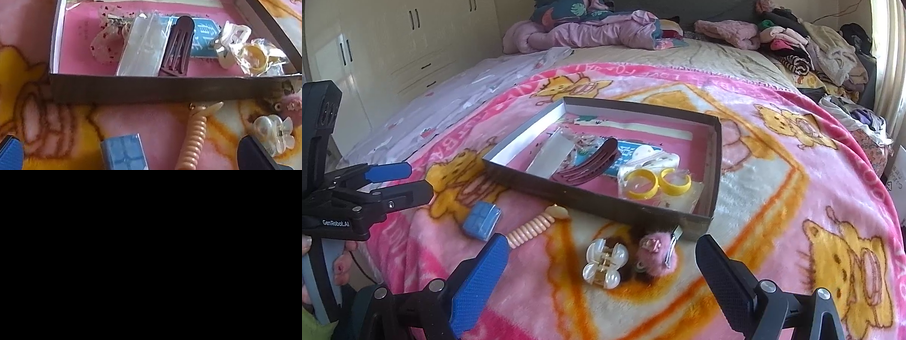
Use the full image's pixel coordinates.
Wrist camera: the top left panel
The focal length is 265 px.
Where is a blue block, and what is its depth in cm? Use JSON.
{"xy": [125, 169], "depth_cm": 18.7}
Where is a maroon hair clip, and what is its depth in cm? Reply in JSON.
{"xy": [178, 46], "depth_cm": 31.1}
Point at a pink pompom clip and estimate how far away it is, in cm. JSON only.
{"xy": [292, 106], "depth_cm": 24.7}
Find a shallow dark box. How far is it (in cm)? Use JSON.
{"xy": [172, 88], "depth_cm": 24.6}
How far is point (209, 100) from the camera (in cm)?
26.8
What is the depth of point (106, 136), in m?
0.228
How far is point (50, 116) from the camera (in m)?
0.235
